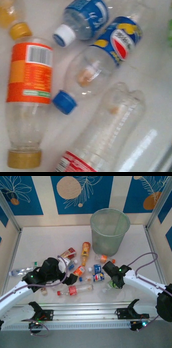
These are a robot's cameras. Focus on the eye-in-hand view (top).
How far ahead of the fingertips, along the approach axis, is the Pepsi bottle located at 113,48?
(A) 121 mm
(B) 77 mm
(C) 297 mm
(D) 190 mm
D
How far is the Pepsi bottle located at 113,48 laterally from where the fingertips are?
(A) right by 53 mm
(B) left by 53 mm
A
